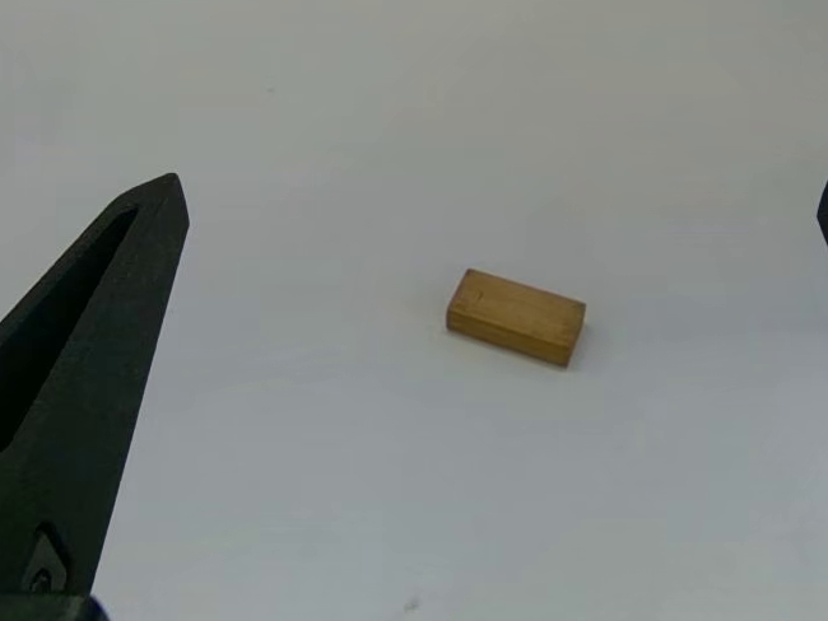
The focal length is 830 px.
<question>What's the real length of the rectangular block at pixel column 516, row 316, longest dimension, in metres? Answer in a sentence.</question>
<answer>In real life, the rectangular block at pixel column 516, row 316 is about 0.057 m long.</answer>
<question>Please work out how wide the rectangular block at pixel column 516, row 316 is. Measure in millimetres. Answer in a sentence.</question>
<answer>The span of the rectangular block at pixel column 516, row 316 from edge to edge is 30 mm.</answer>
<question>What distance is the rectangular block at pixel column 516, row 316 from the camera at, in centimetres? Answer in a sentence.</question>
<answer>The rectangular block at pixel column 516, row 316 has a depth from the camera of 35.5 cm.</answer>
